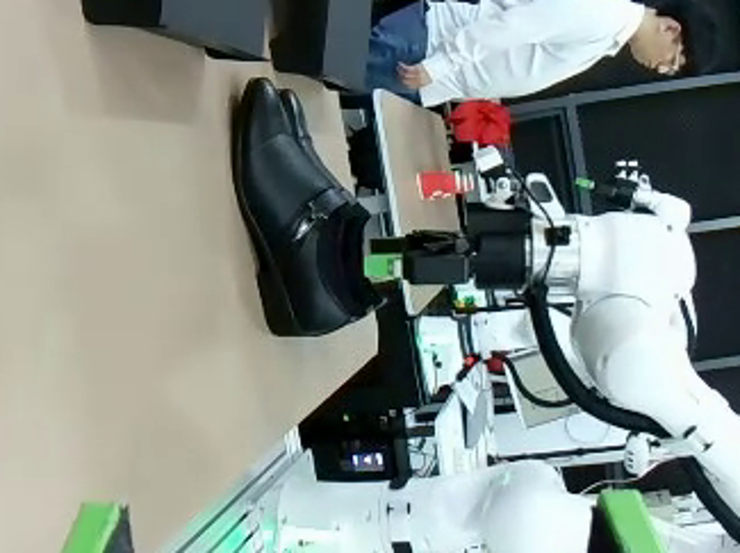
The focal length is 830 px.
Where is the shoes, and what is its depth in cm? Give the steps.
Pixel: (297, 210)
Opposite edges: (272, 79), (332, 332)
Span in pixels = √((332 − 272)² + (332 − 79)²) = 260 px
Actual span ≈ 26.8 cm
Distance from the camera = focal length × actual span / span in pixels = 830 × 26.8 / 260 = 85.6 cm
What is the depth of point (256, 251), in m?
0.833
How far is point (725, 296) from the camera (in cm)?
439.1
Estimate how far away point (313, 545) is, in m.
1.063
